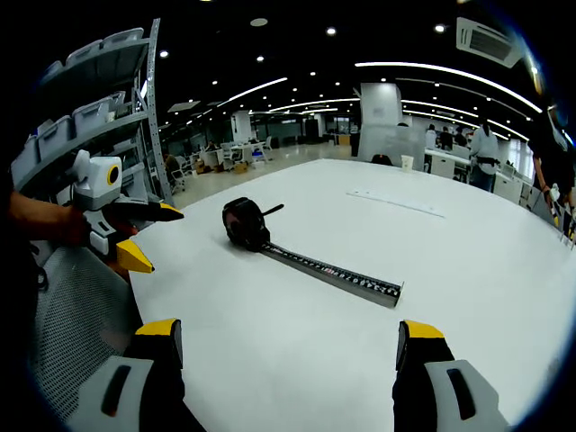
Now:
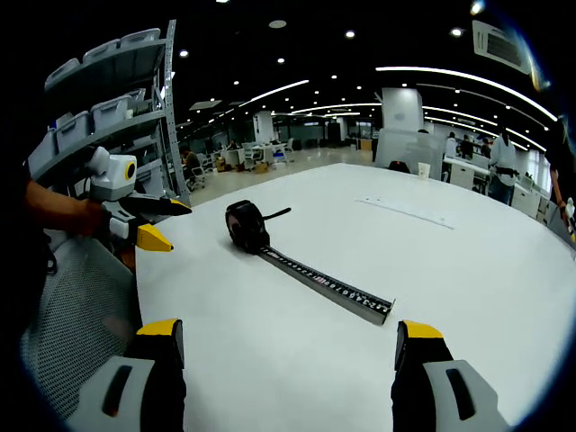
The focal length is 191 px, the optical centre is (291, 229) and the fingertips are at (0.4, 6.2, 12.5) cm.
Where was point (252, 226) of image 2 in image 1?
[252, 223]
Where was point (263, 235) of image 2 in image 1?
[263, 232]
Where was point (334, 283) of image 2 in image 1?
[343, 272]
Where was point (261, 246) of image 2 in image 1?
[262, 242]
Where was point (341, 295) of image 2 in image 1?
[351, 283]
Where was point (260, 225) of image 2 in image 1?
[261, 221]
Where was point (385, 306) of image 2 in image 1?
[395, 289]
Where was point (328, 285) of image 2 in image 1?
[337, 275]
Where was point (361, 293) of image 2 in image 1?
[370, 280]
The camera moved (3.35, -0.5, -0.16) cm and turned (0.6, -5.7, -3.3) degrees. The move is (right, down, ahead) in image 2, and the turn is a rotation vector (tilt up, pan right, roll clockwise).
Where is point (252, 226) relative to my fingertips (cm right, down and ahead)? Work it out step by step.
Match in image 1: (252, 223)
Lens distortion: small
Corrected for the turn = (252, 223) rotated by (-0.6, 5.7, 3.3) degrees = (272, 223)
Parallax in x = 272 - 252 = 20 px
Pixels from centre = 272 - 291 = -19 px
Depth = (focal length * move right - pixels from centre * move ahead) / parallax = (191 * 3.35 - (-19) * (-0.16)) / 20 = (639.85 - 3.04) / 20 = 636.81 / 20 = 31.8 cm
Right of the camera = (x - centre x) * depth / focal length = (252 - 291) * 31.8 / 191 = -6.5 cm
Down from the camera = (y - centre y) * depth / focal length = (226 - 229) * 31.8 / 191 = -0.5 cm
From the fingertips = (right, down, depth) - fingertips = (-6.5, -0.5, 31.8) - (0.4, 6.2, 12.5) = (-6.9, -6.7, 19.3) cm
Between the fingers? no
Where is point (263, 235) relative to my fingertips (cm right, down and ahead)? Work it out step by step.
Match in image 1: (263, 232)
Lens distortion: small
Corrected for the turn = (263, 232) rotated by (-0.6, 5.7, 3.3) degrees = (282, 233)
Parallax in x = 282 - 263 = 19 px
Pixels from centre = 282 - 291 = -9 px
Depth = (focal length * move right - pixels from centre * move ahead) / parallax = (191 * 3.35 - (-9) * (-0.16)) / 19 = (639.85 - 1.44) / 19 = 638.41 / 19 = 33.6 cm
Right of the camera = (x - centre x) * depth / focal length = (263 - 291) * 33.6 / 191 = -4.9 cm
Down from the camera = (y - centre y) * depth / focal length = (235 - 229) * 33.6 / 191 = 1.1 cm
From the fingertips = (right, down, depth) - fingertips = (-4.9, 1.1, 33.6) - (0.4, 6.2, 12.5) = (-5.3, -5.1, 21.1) cm
Between the fingers? no
